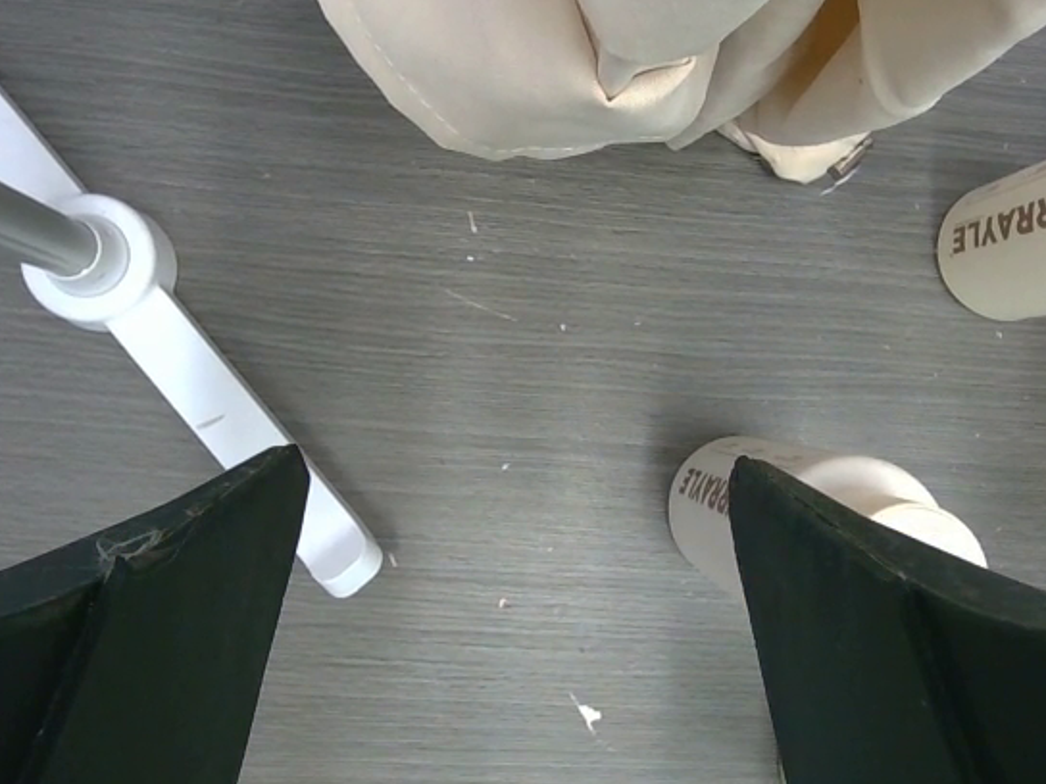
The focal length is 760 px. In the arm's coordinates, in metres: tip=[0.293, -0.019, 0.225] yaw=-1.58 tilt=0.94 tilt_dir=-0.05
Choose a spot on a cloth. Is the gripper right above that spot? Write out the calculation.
Cloth: at (523, 35)
Where the gripper would land: (494, 438)
Error right in the picture ≈ -0.002 m
Error up in the picture ≈ 0.071 m
Picture right, in the arm's axes = (cos(yaw), sin(yaw)) = (cos(-1.58), sin(-1.58)) = (-0.009, -1.000)
Picture up, in the arm's axes = (-sin(yaw), cos(yaw)) = (1.000, -0.009)
Move = error right × picture right + error up × picture up = -0.002 × (-0.009, -1.000) + 0.071 × (1.000, -0.009) = (0.071, 0.001) m
Target = tip + move = (0.293, -0.019) + (0.071, 0.001) = (0.364, -0.018) m
Distance to move = √(0.071² + 0.001²) = 0.071 m
Lined up (within 0.02 m)? 0.071 ≥ 0.02, so no
